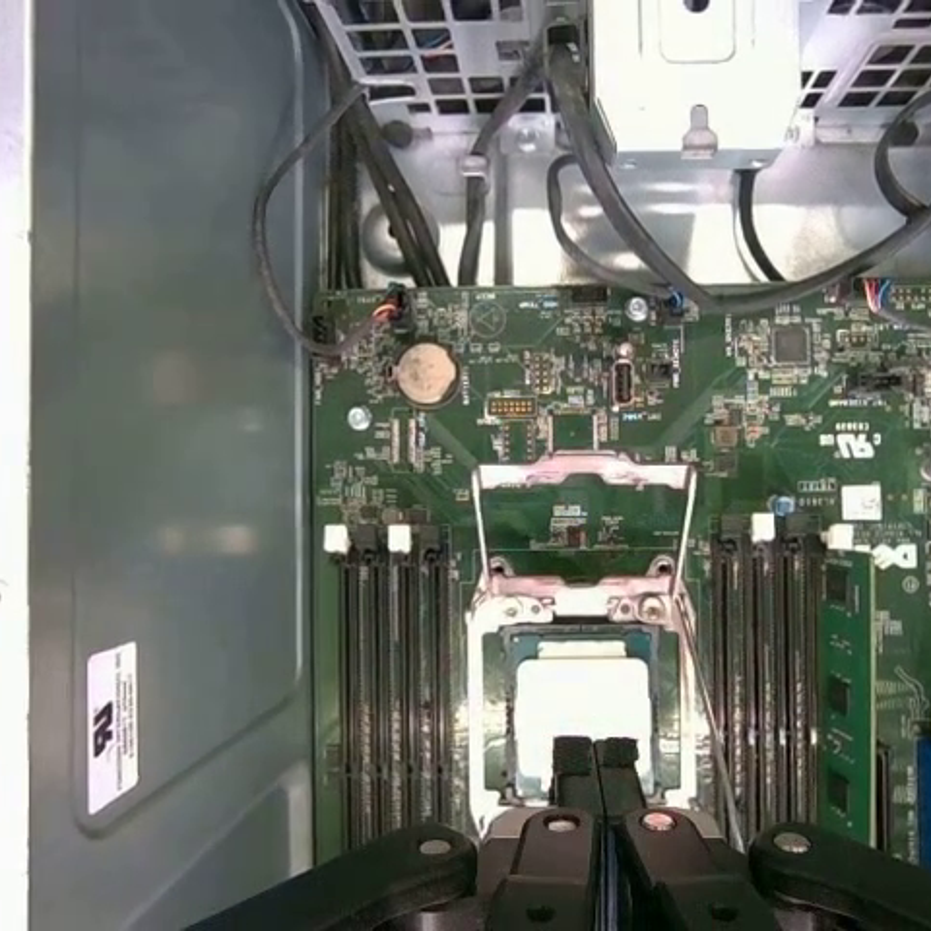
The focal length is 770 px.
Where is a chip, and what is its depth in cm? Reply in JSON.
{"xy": [792, 340], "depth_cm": 25.8}
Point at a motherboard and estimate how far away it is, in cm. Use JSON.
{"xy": [821, 551], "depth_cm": 24.7}
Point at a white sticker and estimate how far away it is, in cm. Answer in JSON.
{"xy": [115, 668], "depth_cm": 15.1}
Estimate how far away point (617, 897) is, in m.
0.114
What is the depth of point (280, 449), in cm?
24.1
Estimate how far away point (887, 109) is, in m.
0.266
